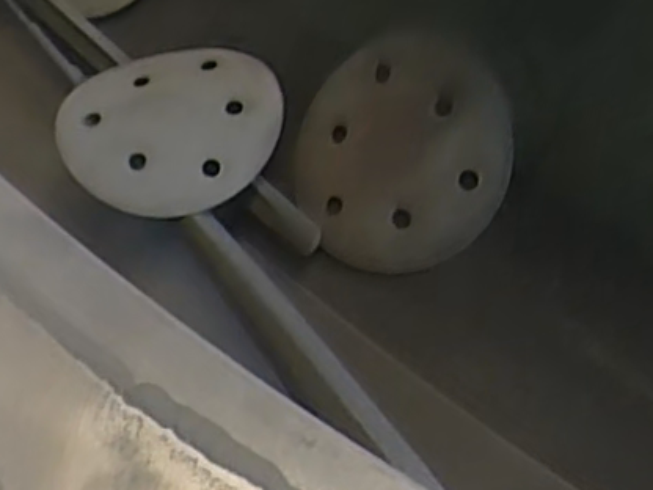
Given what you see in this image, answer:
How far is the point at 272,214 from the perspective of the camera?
1.631ft

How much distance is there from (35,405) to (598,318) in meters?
0.267

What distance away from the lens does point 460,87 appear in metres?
0.468

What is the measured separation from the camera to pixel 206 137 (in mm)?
501

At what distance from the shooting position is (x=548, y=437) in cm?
45.7

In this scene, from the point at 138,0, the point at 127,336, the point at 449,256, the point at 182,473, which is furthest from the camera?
the point at 138,0

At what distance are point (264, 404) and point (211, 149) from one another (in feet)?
0.498

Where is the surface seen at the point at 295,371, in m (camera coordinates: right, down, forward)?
(-0.015, 0.062, 0.456)

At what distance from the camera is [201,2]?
54.8 centimetres

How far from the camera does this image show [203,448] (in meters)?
0.394

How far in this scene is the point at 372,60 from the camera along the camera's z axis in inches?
19.40

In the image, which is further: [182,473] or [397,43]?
[397,43]

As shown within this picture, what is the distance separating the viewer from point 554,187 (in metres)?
0.463

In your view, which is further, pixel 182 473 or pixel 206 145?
pixel 206 145

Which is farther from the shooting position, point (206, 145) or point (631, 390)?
point (206, 145)

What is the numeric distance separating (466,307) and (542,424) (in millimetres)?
68

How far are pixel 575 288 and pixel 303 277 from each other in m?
0.143

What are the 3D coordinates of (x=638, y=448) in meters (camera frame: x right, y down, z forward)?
(0.149, 0.098, 0.446)

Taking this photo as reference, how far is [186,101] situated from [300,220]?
0.096m

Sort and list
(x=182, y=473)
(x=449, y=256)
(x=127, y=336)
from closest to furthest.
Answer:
(x=182, y=473) < (x=127, y=336) < (x=449, y=256)

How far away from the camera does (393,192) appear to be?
0.483 metres

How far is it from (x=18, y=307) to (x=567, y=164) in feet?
0.898

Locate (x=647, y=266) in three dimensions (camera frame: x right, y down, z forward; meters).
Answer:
(0.155, 0.010, 0.448)
